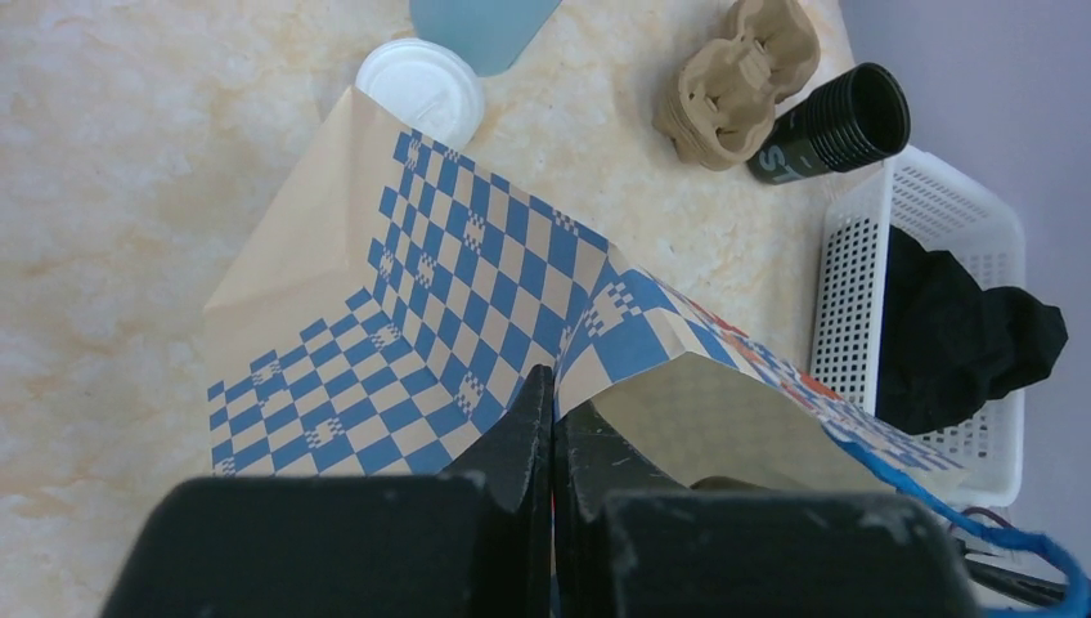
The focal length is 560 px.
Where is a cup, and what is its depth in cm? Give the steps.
Pixel: (843, 129)
Opposite edges: (809, 97), (846, 171)
Apparent span = √((846 − 809)² + (171 − 97)²) = 83 px
True span ≈ 7.9 cm
Depth = focal length × true span ÷ apparent span = 560 × 7.9 ÷ 83 = 53.3 cm
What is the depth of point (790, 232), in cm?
63.8
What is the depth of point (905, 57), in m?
0.733
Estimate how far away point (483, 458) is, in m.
0.085
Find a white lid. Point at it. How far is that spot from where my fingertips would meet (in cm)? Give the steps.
Where the fingertips would meet: at (554, 381), depth ≈ 14.9 cm
White lid: at (414, 76), depth ≈ 41.6 cm
Forward = object depth − fingertip depth = 41.6 − 14.9 = 26.7 cm
Right of the fingertips ≈ -10.5 cm
Down from the fingertips ≈ -19.4 cm
Distance = √(forward² + right² + down²) = √(26.7² + (-10.5)² + (-19.4)²) = 34.6 cm
